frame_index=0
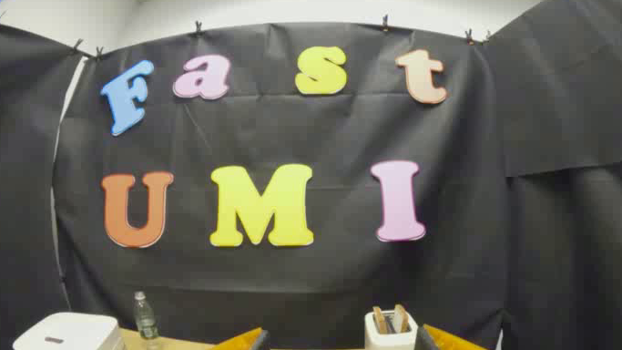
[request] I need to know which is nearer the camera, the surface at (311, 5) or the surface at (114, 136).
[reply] surface at (114, 136)
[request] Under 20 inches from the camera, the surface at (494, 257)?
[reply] no
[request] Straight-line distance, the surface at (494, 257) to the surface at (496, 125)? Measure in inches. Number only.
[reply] 23.0
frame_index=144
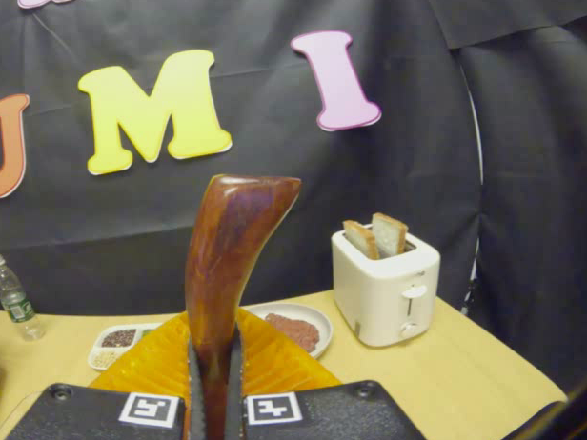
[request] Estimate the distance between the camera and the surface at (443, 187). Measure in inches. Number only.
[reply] 32.6
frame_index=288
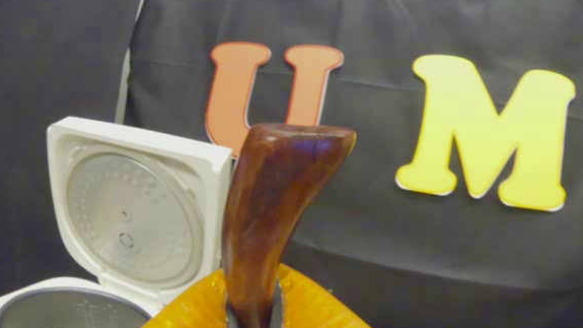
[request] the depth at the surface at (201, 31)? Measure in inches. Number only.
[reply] 30.7
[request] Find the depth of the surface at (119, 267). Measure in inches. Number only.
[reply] 14.5
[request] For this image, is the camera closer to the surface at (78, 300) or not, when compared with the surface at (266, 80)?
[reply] yes
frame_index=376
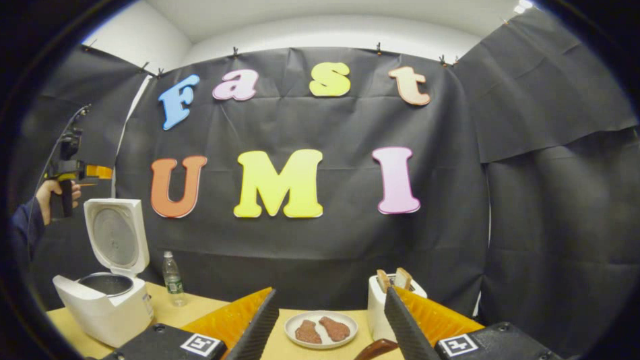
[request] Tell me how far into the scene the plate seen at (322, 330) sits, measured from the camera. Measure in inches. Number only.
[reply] 18.9
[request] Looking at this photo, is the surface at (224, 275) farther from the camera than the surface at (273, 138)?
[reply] no
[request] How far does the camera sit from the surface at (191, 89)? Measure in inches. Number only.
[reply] 36.5
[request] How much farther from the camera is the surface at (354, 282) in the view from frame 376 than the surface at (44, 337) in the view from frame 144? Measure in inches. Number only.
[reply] 10.4
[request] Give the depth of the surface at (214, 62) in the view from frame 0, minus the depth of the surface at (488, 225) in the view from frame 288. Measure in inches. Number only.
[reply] 21.5
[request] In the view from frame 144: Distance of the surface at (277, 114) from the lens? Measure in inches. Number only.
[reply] 26.9
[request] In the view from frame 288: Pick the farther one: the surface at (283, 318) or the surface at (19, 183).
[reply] surface at (19, 183)
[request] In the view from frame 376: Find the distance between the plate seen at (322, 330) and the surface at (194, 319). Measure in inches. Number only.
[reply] 16.6
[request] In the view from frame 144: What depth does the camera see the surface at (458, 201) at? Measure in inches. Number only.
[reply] 33.5
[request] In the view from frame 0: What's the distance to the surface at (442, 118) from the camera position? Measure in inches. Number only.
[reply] 39.5
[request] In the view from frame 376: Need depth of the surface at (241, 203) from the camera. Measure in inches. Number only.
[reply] 32.6
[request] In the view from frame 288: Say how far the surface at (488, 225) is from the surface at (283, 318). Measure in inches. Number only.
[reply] 23.2
